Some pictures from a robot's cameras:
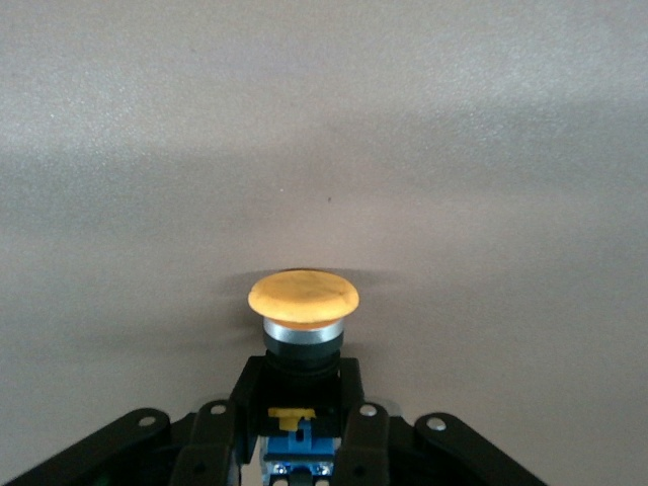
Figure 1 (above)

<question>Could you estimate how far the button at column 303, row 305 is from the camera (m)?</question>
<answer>The button at column 303, row 305 lies at roughly 0.125 metres from the camera.</answer>
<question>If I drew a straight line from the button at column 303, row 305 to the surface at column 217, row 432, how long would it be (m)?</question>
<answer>Between the button at column 303, row 305 and the surface at column 217, row 432, the distance is 0.043 metres.</answer>
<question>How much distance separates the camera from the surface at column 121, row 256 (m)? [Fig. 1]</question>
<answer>Relative to the camera, the surface at column 121, row 256 sits at a depth of 0.155 metres.</answer>
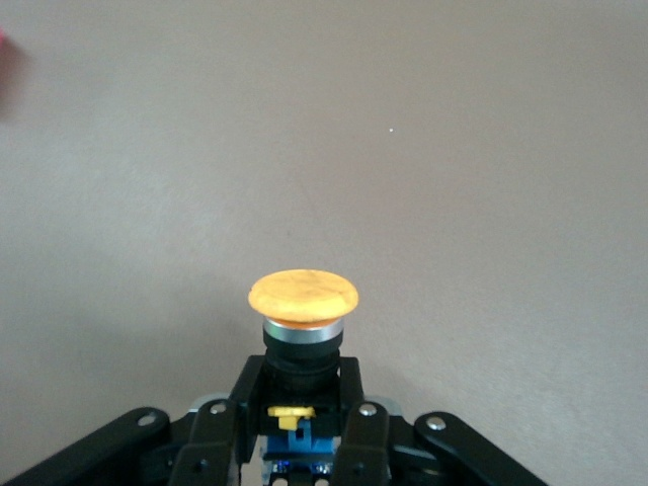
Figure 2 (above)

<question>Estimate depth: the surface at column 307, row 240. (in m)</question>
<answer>The z-distance from the camera to the surface at column 307, row 240 is 0.265 metres.</answer>
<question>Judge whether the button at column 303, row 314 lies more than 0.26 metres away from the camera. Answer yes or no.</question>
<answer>no</answer>
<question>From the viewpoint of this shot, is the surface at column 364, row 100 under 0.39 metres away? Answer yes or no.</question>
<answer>yes</answer>
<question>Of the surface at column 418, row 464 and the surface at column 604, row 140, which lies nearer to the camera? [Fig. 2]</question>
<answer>Of the surface at column 604, row 140 and the surface at column 418, row 464, the one nearer the lens is the surface at column 418, row 464.</answer>
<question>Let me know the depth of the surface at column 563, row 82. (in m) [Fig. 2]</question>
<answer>The estimated depth of the surface at column 563, row 82 from the camera is 0.297 metres.</answer>
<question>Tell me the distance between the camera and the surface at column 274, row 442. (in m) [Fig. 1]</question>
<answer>The camera is separated from the surface at column 274, row 442 by 0.136 metres.</answer>
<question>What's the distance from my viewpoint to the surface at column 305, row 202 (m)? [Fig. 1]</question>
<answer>Looking through the camera, the surface at column 305, row 202 is about 0.150 metres away.</answer>
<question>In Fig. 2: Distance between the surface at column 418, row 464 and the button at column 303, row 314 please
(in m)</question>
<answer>The surface at column 418, row 464 and the button at column 303, row 314 sit about 0.052 metres from each other.</answer>
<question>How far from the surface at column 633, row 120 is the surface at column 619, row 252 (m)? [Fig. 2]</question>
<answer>The real-world distance between the surface at column 619, row 252 and the surface at column 633, row 120 is approximately 0.106 metres.</answer>
